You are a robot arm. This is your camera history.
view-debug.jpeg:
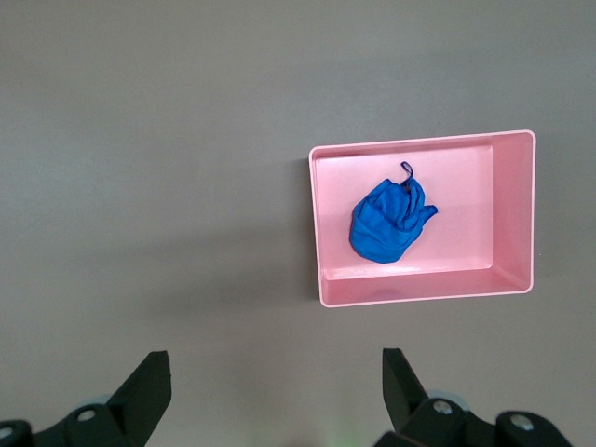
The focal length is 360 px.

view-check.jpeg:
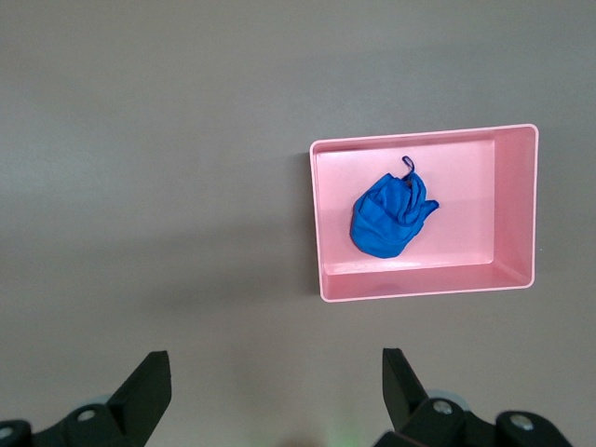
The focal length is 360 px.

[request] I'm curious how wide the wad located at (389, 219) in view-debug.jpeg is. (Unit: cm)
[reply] Somewhere near 15.3 cm.
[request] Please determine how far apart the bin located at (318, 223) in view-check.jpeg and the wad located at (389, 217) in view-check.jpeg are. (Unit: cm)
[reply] They're about 13.3 cm apart.
